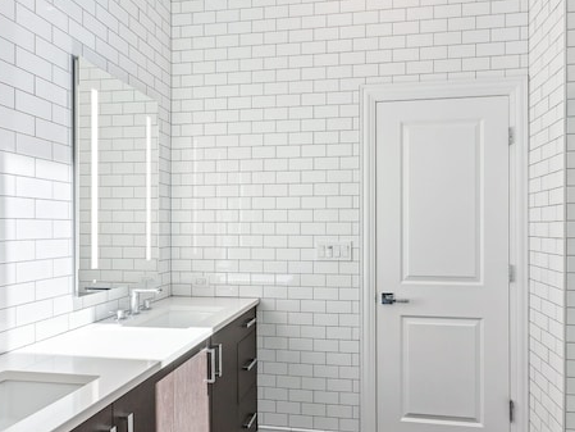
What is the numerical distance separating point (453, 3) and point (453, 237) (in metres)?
1.35

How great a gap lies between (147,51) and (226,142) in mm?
674

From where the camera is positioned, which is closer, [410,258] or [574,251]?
[574,251]

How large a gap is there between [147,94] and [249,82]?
1.98ft

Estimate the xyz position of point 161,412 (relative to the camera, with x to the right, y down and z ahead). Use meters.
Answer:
(-0.44, 0.70, 1.68)

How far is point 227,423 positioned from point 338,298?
0.93 m

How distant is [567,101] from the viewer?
82.8 inches

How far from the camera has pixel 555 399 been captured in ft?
7.10

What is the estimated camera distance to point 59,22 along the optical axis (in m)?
2.07

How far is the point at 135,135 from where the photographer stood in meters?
2.60

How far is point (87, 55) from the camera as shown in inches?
88.9

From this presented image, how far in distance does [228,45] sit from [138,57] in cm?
57

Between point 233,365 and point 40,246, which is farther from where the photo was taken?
point 233,365

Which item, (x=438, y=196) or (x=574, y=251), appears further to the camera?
(x=438, y=196)

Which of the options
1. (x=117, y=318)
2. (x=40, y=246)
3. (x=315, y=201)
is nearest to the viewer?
(x=40, y=246)

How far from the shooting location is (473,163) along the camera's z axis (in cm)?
265

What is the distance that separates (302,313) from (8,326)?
61.6 inches

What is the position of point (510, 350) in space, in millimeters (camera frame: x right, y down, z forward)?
(1263, 762, 2579)

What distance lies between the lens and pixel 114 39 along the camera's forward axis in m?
2.47

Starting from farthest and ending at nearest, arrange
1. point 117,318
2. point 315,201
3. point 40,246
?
point 315,201 > point 117,318 > point 40,246

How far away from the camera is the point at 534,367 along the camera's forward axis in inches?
96.6

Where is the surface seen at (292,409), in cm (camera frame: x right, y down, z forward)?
(3, 118, 285)

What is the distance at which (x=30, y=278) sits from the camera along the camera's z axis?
1.87 m
